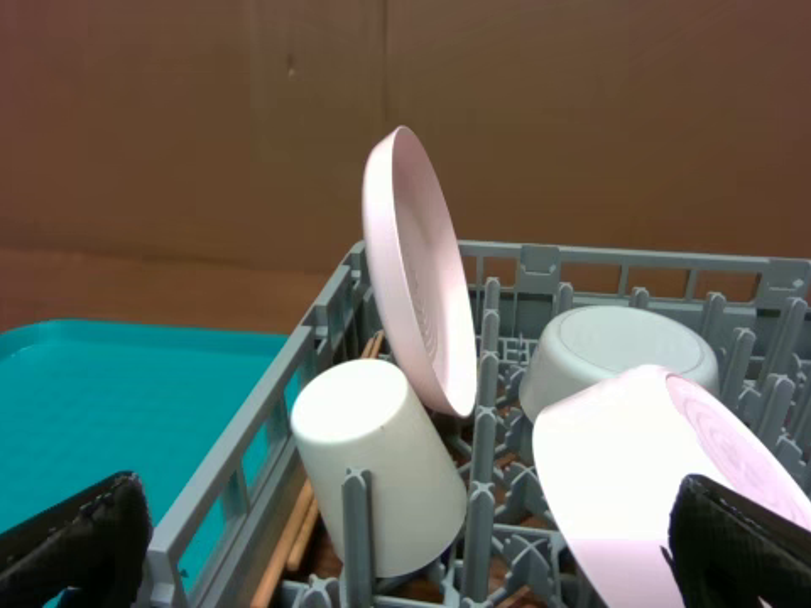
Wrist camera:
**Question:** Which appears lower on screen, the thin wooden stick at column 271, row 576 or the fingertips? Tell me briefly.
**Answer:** In the camera image, the thin wooden stick at column 271, row 576 appears lower than the fingertips.

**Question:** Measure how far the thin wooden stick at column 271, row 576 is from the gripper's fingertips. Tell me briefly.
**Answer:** The thin wooden stick at column 271, row 576 lies roughly 7.6 in from the fingertips.

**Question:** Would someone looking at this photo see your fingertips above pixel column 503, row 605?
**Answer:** Yes.

